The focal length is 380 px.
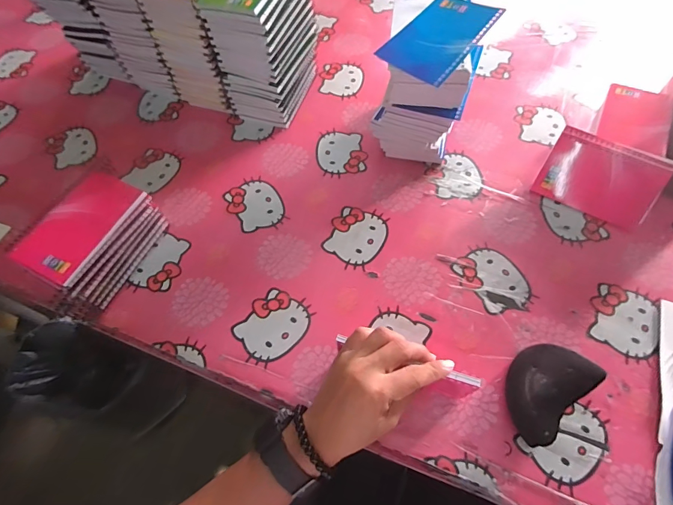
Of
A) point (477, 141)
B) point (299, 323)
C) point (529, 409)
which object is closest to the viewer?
point (529, 409)

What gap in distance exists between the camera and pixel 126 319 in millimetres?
460

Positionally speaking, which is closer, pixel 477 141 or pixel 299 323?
pixel 299 323

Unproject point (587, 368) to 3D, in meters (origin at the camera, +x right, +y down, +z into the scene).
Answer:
(0.248, 0.115, 0.376)

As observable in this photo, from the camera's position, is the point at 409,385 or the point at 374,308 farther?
the point at 374,308

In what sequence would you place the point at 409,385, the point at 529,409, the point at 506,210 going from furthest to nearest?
the point at 506,210, the point at 529,409, the point at 409,385

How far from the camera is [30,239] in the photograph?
0.42m

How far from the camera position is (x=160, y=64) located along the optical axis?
1.924 ft

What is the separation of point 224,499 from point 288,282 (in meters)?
0.23

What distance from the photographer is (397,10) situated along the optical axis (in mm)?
431

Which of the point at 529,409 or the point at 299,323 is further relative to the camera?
the point at 299,323

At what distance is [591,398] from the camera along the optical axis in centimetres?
39.0

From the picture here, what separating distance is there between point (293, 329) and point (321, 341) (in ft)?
0.12

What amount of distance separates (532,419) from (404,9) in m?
0.45

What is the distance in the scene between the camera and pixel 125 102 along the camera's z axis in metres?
0.64

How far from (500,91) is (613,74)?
0.612 ft

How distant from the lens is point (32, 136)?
608 millimetres

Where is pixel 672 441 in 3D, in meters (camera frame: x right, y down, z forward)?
(0.321, 0.181, 0.363)

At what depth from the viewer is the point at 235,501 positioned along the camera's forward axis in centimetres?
32.2

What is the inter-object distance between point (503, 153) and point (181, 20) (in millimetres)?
466

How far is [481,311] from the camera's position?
1.444 ft

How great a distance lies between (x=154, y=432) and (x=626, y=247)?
4.230 feet

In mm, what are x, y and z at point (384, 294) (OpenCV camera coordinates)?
(57, 50, 458)
